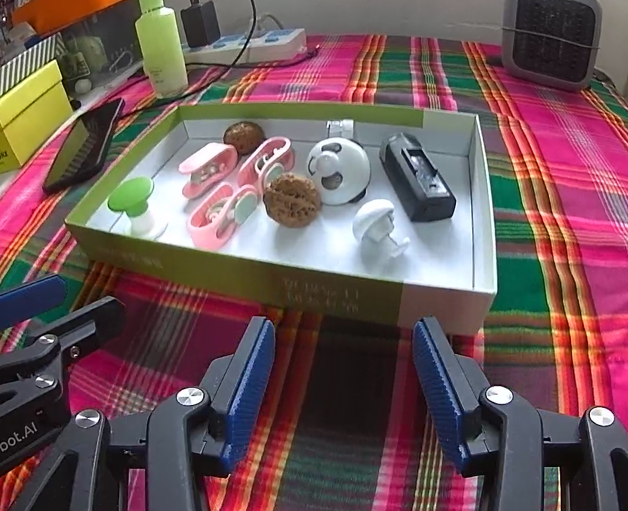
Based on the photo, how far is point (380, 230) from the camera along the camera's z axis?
18.0 cm

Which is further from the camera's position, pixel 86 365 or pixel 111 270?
pixel 111 270

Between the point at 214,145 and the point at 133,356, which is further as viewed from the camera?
the point at 214,145

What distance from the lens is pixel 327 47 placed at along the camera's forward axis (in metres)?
0.436

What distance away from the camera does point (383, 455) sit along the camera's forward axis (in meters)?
0.124

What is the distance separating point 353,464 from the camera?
0.123m

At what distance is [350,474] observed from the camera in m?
0.121

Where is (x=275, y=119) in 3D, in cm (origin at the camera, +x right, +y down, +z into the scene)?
(-3.0, -10.2, 25.6)

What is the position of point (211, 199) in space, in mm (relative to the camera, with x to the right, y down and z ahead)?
(-62, -33, 211)

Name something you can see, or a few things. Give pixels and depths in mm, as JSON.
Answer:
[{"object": "white round gadget", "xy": [339, 171], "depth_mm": 209}, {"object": "small grey heater", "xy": [551, 31], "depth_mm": 268}, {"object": "black phone", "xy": [83, 148], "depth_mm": 311}, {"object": "shallow green-sided box", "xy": [320, 286], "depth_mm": 150}, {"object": "white knob", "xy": [376, 218], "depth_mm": 175}, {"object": "green mushroom knob", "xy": [133, 198], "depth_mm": 198}]

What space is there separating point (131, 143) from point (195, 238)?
0.648 feet

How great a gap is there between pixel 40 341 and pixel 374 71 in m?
0.389

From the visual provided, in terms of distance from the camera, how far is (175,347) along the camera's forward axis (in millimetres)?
166

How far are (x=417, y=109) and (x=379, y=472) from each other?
0.213m

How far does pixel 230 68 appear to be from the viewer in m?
0.420

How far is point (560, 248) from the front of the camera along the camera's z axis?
0.172 m

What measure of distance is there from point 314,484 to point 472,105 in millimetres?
316

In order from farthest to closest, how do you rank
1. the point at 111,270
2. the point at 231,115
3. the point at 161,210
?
1. the point at 231,115
2. the point at 161,210
3. the point at 111,270
